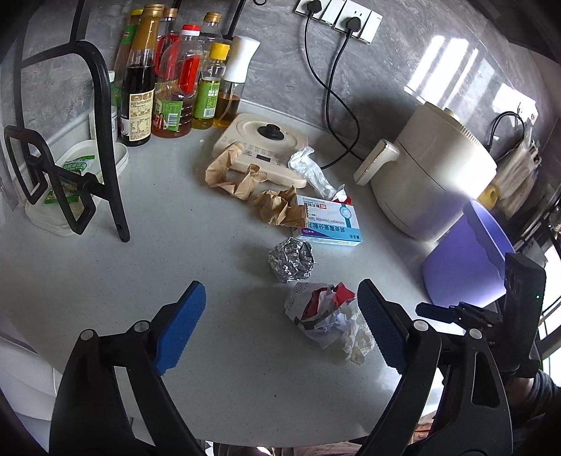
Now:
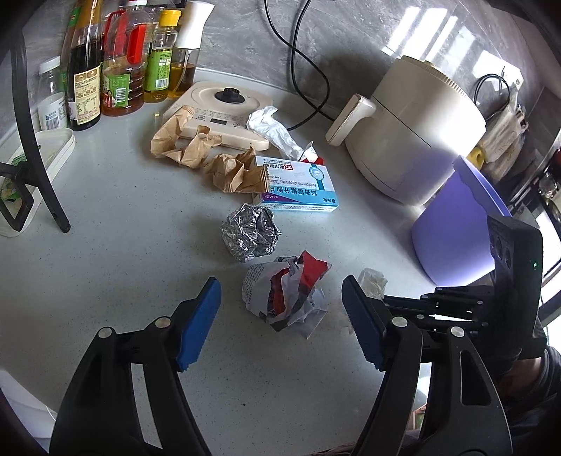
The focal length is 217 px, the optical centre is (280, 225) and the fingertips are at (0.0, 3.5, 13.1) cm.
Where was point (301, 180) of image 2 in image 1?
[332, 218]
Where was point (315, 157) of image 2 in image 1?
[345, 198]
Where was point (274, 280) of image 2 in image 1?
[314, 294]
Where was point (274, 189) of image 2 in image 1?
[310, 225]
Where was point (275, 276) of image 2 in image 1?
[315, 291]
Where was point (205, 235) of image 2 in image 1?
[254, 259]
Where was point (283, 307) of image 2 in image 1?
[316, 313]
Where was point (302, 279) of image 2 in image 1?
[333, 298]
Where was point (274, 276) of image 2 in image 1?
[315, 291]
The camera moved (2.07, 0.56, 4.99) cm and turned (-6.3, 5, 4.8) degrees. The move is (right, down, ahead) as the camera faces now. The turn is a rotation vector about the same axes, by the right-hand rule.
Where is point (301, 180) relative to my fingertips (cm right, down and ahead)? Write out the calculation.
Match in image 1: (332, 218)
Lens distortion: small
Without the rotation = (332, 218) rotated by (6.3, -5, -4.8) degrees = (311, 191)
Parallax in y = 191 - 180 = 11 px
Pixels from centre = 191 - 225 = -34 px
Depth = (focal length · move down - pixels from centre · move ahead) / parallax = (217 · 0.56 - (-34) · 4.99) / 11 = (121.52 - (-169.66)) / 11 = 291.18 / 11 = 26.5 cm
Right of the camera = (x - centre x) · depth / focal length = (301 - 280) · 26.5 / 217 = 2.6 cm
Down from the camera = (y - centre y) · depth / focal length = (180 - 225) · 26.5 / 217 = -5.5 cm
From the fingertips = (right, down, depth) - fingertips = (2.6, -5.5, 26.5) - (0.0, 3.5, 13.1) = (2.6, -9.0, 13.4) cm
Between the fingers? no
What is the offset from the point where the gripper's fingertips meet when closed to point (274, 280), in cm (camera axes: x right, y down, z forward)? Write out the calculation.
Match in image 1: (314, 294)
Lens distortion: too large to triangulate
Depth ≈ 14.0 cm
Right of the camera ≈ -0.4 cm
Down from the camera ≈ 3.7 cm
From the fingertips = (right, down, depth) - fingertips = (-0.4, 3.7, 14.0) - (0.0, 3.5, 13.1) = (-0.4, 0.2, 0.9) cm
Between the fingers? maybe
